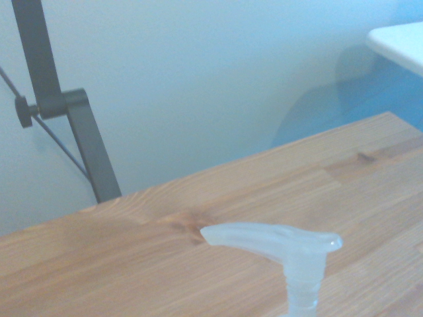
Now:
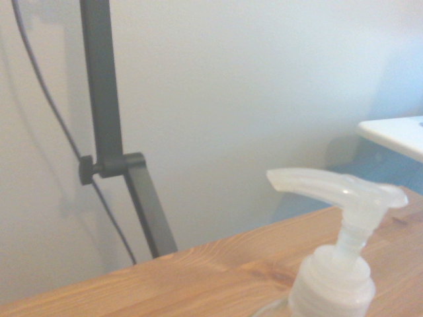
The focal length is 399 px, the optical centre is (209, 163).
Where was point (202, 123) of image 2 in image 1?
[178, 45]
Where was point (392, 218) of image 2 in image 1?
[357, 154]
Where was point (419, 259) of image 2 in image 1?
[368, 203]
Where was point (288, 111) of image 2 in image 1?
[283, 23]
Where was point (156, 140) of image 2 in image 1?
[126, 68]
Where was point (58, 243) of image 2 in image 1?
[41, 173]
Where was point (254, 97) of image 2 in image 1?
[238, 11]
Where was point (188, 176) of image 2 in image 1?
[170, 103]
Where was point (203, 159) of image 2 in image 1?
[185, 84]
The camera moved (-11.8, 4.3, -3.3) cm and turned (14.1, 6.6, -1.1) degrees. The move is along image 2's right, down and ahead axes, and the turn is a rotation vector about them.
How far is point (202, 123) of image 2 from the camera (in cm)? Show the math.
In image 1: (178, 45)
Lens distortion: small
Without the rotation = (178, 45) rotated by (-14.1, -6.6, 1.1) degrees = (134, 145)
Shift in x = 134 - 202 = -68 px
Pixels from centre = 134 - 209 = -75 px
Depth = (focal length · move right - pixels from centre · move ahead) / shift = (399 · (-11.8) - (-75) · (-3.3)) / (-68) = (-4708.2 - 247.5) / (-68) = -4955.7 / (-68) = 72.9 cm
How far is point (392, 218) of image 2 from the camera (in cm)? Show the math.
In image 1: (357, 154)
Lens distortion: small
Without the rotation = (357, 154) rotated by (-14.1, -6.6, 1.1) degrees = (309, 255)
Shift in x = 309 - 392 = -83 px
Pixels from centre = 309 - 209 = 100 px
Depth = (focal length · move right - pixels from centre · move ahead) / shift = (399 · (-11.8) - 100 · (-3.3)) / (-83) = (-4708.2 - (-330)) / (-83) = -4378.2 / (-83) = 52.7 cm
